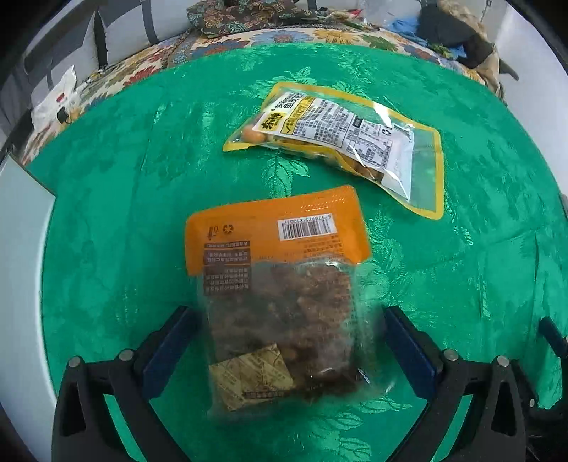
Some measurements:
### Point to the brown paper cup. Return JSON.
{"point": null}

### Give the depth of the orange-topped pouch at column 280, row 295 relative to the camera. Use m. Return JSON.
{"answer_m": 0.10}

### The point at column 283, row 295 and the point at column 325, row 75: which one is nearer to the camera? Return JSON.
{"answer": "point at column 283, row 295"}

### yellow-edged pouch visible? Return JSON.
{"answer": true}

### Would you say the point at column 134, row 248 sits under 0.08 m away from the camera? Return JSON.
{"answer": false}

